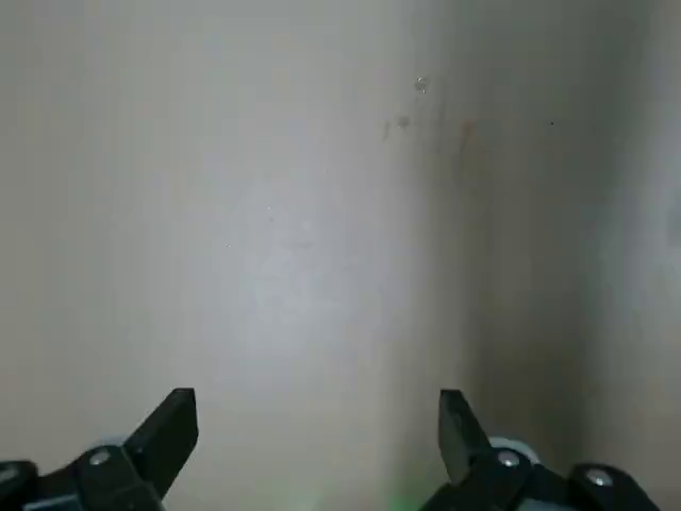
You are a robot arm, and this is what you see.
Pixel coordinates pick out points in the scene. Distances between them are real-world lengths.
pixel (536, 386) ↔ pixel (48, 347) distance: 75 centimeters.
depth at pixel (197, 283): 60 centimeters.
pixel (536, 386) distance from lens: 62 centimeters.
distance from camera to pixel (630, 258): 57 centimeters.
